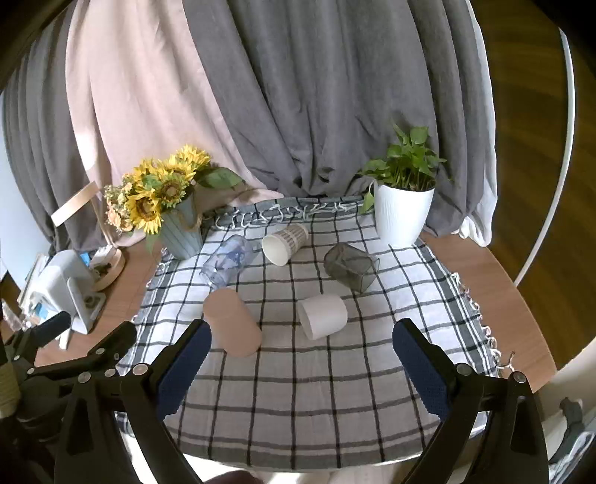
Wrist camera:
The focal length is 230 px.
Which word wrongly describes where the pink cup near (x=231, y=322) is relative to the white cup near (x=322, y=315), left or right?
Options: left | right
right
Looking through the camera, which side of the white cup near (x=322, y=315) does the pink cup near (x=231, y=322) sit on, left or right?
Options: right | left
left
